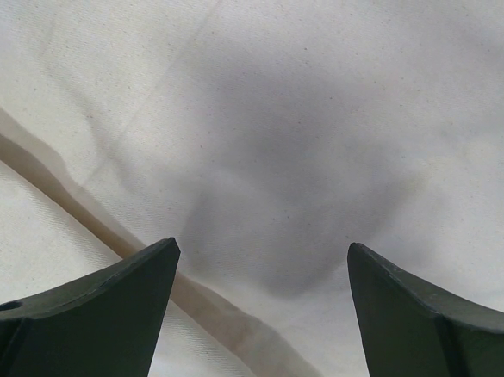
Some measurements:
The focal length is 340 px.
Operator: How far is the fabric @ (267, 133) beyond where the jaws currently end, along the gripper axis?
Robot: 4.0 cm
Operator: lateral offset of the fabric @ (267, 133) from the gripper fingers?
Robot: right by 0.2 cm
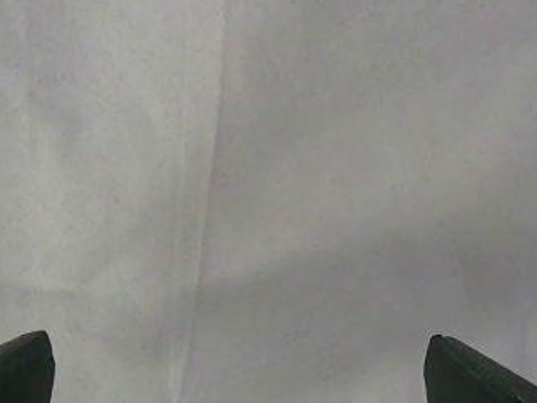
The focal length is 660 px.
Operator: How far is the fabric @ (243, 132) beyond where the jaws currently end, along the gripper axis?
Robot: 9.6 cm
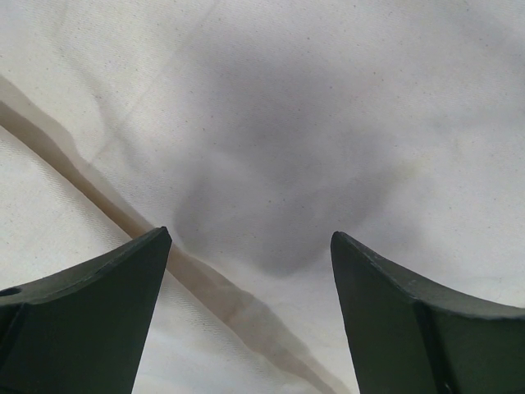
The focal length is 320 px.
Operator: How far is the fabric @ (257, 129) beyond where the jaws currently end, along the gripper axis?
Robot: 4.0 cm
